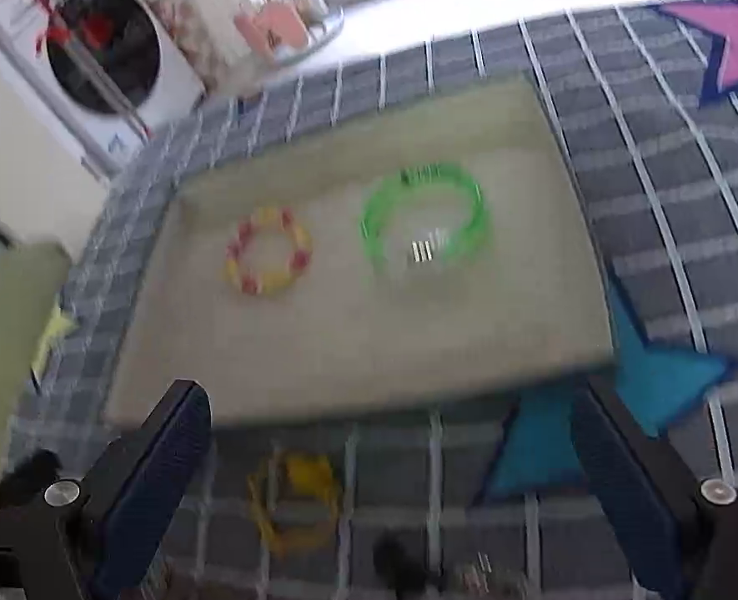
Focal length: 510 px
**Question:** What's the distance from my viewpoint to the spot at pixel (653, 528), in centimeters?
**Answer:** ~6.8 centimetres

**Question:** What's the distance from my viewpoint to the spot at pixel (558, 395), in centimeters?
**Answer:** ~22.1 centimetres

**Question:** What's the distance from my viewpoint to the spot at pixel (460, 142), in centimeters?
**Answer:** ~33.1 centimetres

